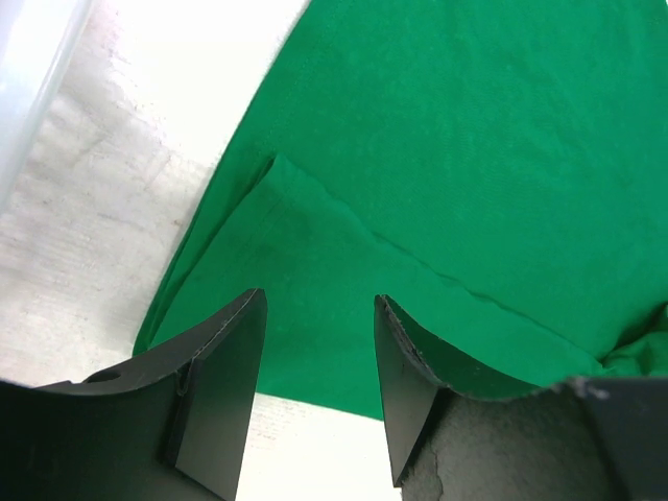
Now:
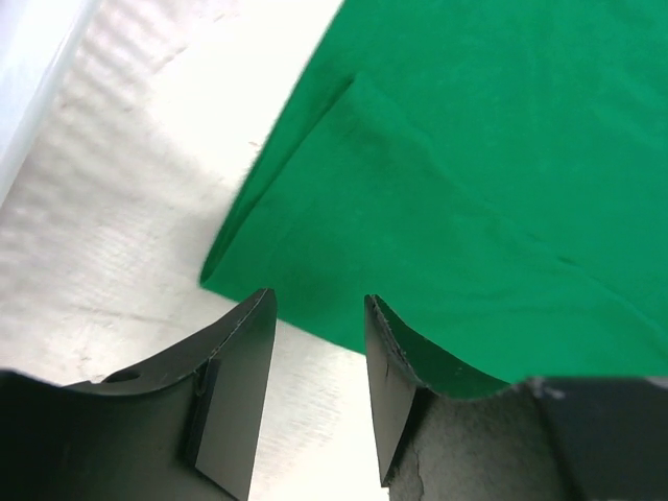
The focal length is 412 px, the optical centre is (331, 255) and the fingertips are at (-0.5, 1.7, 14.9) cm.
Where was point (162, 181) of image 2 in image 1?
[88, 265]
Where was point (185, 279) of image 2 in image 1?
[117, 353]
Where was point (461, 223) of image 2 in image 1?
[383, 277]
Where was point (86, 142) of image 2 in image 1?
[4, 237]
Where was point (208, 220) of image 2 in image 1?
[137, 298]
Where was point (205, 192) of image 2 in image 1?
[132, 272]
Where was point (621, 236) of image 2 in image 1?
[532, 269]
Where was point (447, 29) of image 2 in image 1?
[364, 101]
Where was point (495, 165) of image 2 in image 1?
[413, 219]
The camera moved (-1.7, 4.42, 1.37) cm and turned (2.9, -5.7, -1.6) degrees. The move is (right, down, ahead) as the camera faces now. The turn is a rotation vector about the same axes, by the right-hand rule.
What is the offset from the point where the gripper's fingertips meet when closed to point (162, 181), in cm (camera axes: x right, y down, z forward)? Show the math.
Match in image 1: (88, 265)
Lens distortion: small
With the camera's turn undone = (88, 265) rotated by (-2.9, 5.7, 1.6) degrees = (139, 279)
Shift in y = 279 - 181 = 98 px
Pixels from centre = 279 - 255 = 24 px
Depth = (focal length * move down - pixels from centre * move ahead) / shift = (412 * 4.42 - 24 * 1.37) / 98 = (1821.04 - 32.88) / 98 = 1788.16 / 98 = 18.2 cm
Right of the camera = (x - centre x) * depth / focal length = (162 - 331) * 18.2 / 412 = -7.5 cm
Down from the camera = (y - centre y) * depth / focal length = (181 - 255) * 18.2 / 412 = -3.3 cm
From the fingertips = (right, down, depth) - fingertips = (-7.5, -3.3, 18.2) - (-0.5, 1.7, 14.9) = (-7.0, -5.0, 3.3) cm
Would closing now pinch that exact spot? no
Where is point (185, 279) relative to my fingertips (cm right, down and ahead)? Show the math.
Match in image 1: (117, 353)
Lens distortion: small
With the camera's turn undone = (117, 353) rotated by (-2.9, 5.7, 1.6) degrees = (162, 365)
Shift in y = 365 - 279 = 86 px
Pixels from centre = 365 - 255 = 110 px
Depth = (focal length * move down - pixels from centre * move ahead) / shift = (412 * 4.42 - 110 * 1.37) / 86 = (1821.04 - 150.7) / 86 = 1670.34 / 86 = 19.4 cm
Right of the camera = (x - centre x) * depth / focal length = (185 - 331) * 19.4 / 412 = -6.9 cm
Down from the camera = (y - centre y) * depth / focal length = (279 - 255) * 19.4 / 412 = 1.1 cm
From the fingertips = (right, down, depth) - fingertips = (-6.9, 1.1, 19.4) - (-0.5, 1.7, 14.9) = (-6.4, -0.6, 4.5) cm
Would closing now pinch that exact spot? no
